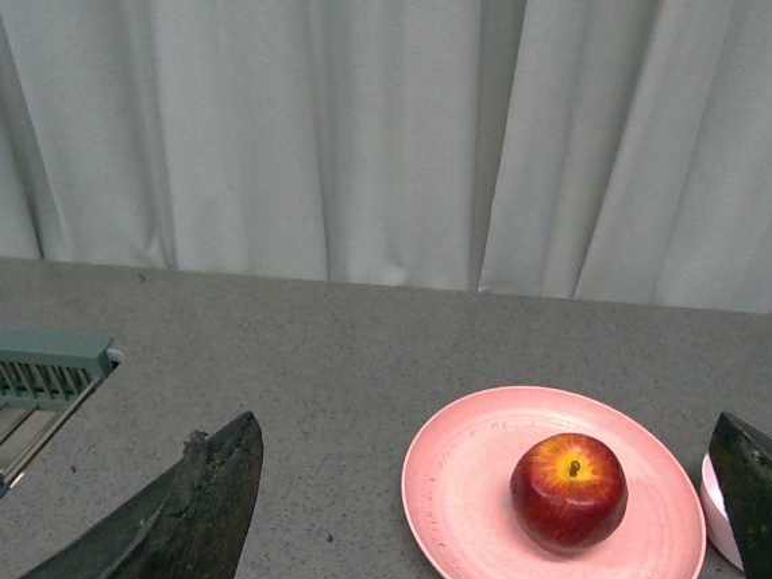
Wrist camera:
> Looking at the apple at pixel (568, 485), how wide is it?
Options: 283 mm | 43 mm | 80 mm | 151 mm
80 mm
